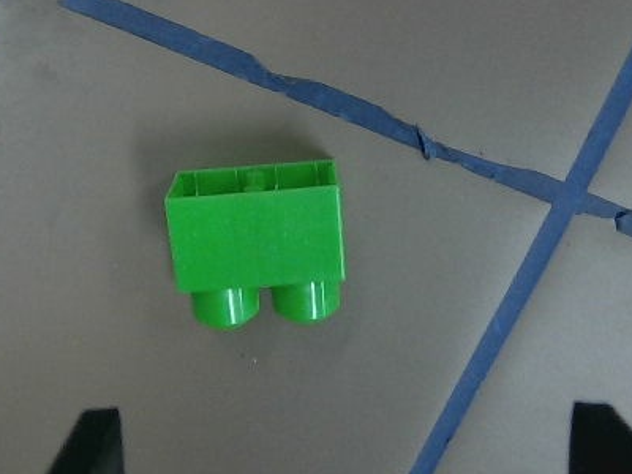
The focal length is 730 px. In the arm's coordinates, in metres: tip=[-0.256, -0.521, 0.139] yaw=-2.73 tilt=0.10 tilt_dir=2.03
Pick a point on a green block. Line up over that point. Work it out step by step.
Green block: pixel (250, 228)
Spot straight below the gripper: (319, 255)
Error right in the image ≈ -0.025 m
Error up in the image ≈ 0.011 m
Image right, in the arm's axes = (cos(yaw), sin(yaw)) = (cos(-2.73), sin(-2.73)) = (-0.916, -0.400)
Image up, in the arm's axes = (-sin(yaw), cos(yaw)) = (0.400, -0.916)
Move = error right * image right + error up * image up = -0.025 * (-0.916, -0.400) + 0.011 * (0.400, -0.916) = (0.027, 0.000) m
New position = tip + move = (-0.256, -0.521) + (0.027, 0.000) = (-0.229, -0.521) m
Length of the move = sqrt(0.027^2 + 0.000^2) = 0.027 m
Lined up before the move (within 0.02 m)? 0.027 >= 0.02, so no
